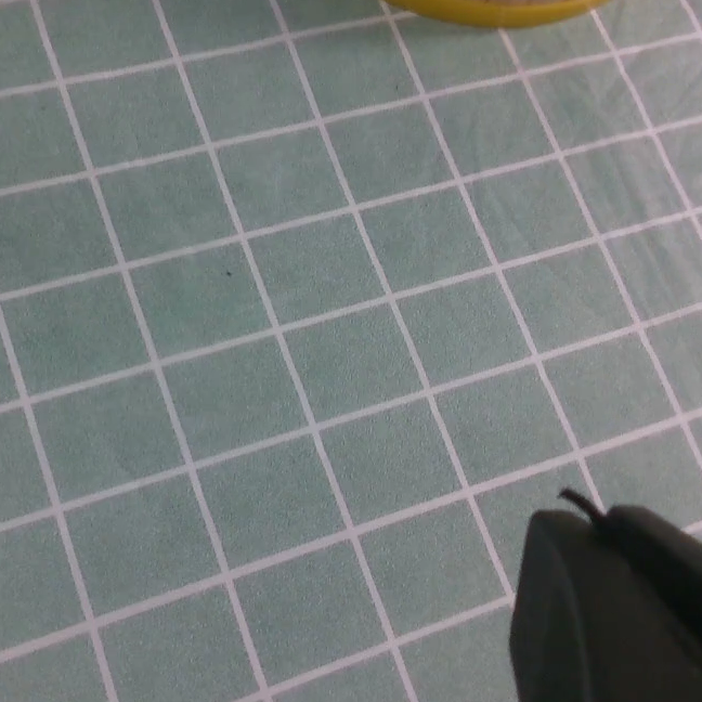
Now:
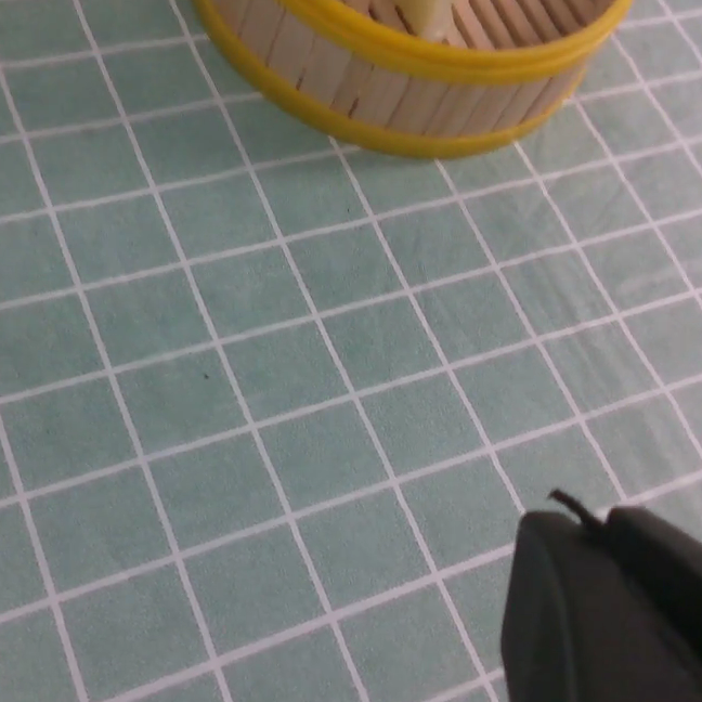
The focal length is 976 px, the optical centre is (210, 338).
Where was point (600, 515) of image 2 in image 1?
[653, 433]
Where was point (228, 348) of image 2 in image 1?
[254, 242]
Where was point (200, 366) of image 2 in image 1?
[223, 262]
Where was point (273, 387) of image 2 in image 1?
[302, 286]
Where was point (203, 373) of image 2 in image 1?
[225, 270]
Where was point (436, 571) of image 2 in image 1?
[467, 487]
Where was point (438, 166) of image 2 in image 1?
[502, 37]
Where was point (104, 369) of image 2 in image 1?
[117, 264]
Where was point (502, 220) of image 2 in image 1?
[570, 101]
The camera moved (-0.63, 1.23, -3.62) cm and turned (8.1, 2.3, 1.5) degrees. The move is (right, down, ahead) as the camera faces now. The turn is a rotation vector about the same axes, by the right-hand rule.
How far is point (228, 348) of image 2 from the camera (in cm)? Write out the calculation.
Same point in image 1: (254, 242)
Lens distortion: small
Without the rotation = (254, 242) rotated by (-8.1, -2.3, -1.5) degrees = (214, 380)
Parallax in y = 380 - 348 = 32 px
Pixels from centre = 380 - 338 = 42 px
Depth = (focal length · move down - pixels from centre · move ahead) / parallax = (976 · 1.23 - 42 · (-3.62)) / 32 = (1200.48 - (-152.04)) / 32 = 1352.52 / 32 = 42.3 cm
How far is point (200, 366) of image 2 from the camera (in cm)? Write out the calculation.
Same point in image 1: (223, 262)
Lens distortion: small
Without the rotation = (223, 262) rotated by (-8.1, -2.3, -1.5) degrees = (184, 400)
Parallax in y = 400 - 366 = 34 px
Pixels from centre = 400 - 338 = 62 px
Depth = (focal length · move down - pixels from centre · move ahead) / parallax = (976 · 1.23 - 62 · (-3.62)) / 34 = (1200.48 - (-224.44)) / 34 = 1424.92 / 34 = 41.9 cm
